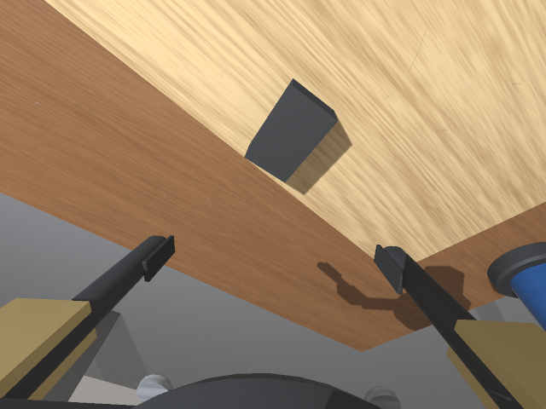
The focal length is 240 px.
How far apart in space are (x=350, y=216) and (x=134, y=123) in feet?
0.832

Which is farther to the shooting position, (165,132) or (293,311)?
(293,311)

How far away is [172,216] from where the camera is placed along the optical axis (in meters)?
0.314

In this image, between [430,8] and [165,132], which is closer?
[430,8]

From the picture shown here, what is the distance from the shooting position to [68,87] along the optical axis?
0.740 feet

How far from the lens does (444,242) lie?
0.986ft

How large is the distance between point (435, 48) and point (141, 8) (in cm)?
22.5

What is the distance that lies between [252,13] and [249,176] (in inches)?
5.60

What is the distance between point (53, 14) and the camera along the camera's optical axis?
19.2 centimetres

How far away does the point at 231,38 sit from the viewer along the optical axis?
0.191 metres

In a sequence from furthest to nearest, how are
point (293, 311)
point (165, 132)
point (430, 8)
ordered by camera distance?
point (293, 311) > point (165, 132) > point (430, 8)

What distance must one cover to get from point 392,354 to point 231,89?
2534 millimetres

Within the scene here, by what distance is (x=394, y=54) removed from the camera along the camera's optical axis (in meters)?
0.188

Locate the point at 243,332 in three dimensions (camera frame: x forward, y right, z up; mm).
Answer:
(2064, -251, -1093)

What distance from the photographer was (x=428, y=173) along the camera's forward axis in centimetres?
24.6

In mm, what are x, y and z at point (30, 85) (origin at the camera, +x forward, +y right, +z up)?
(228, -228, 112)

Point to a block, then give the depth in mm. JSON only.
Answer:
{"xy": [291, 131], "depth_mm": 203}

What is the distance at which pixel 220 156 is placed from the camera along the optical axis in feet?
0.838
